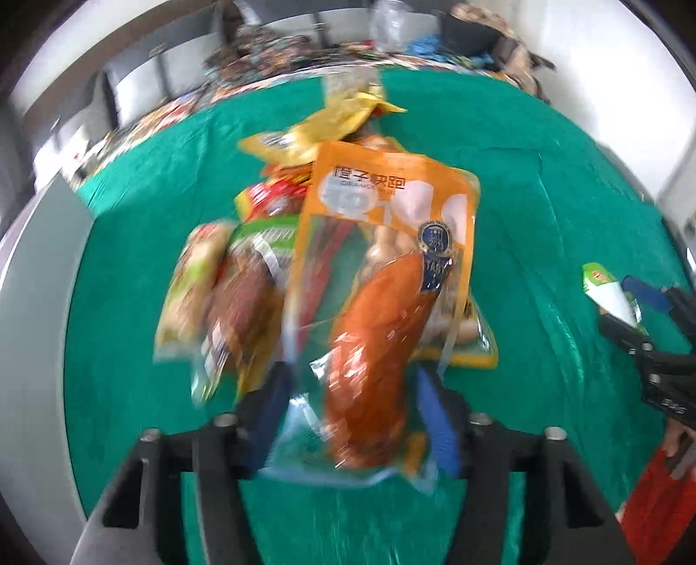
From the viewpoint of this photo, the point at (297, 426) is 12.1 centimeters away.
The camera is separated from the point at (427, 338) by 12.9 centimeters.
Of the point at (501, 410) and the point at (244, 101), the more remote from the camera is the point at (244, 101).
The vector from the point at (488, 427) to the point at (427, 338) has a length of 6.3 centimeters.
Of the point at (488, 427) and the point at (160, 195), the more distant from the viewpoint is the point at (160, 195).
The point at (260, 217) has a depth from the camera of 18.5 centimeters.
